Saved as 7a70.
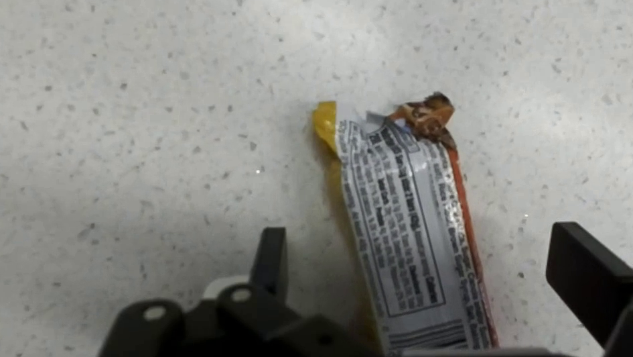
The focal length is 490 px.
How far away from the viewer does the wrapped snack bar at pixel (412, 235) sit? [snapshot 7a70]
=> 16 centimeters
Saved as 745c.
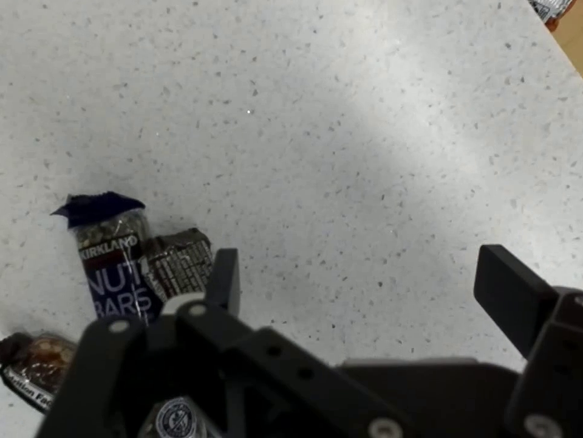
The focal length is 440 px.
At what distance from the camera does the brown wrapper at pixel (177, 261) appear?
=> 20 centimeters
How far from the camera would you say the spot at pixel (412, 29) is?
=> 20 centimeters
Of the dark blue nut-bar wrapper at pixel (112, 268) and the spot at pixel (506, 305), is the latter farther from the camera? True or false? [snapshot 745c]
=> False
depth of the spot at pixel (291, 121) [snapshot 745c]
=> 21 centimeters
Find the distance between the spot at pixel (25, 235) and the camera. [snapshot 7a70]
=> 18 centimeters
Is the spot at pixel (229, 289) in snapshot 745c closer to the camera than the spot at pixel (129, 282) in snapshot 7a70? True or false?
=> True
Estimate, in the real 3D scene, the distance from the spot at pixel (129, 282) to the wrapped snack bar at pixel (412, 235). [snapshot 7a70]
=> 10 centimeters
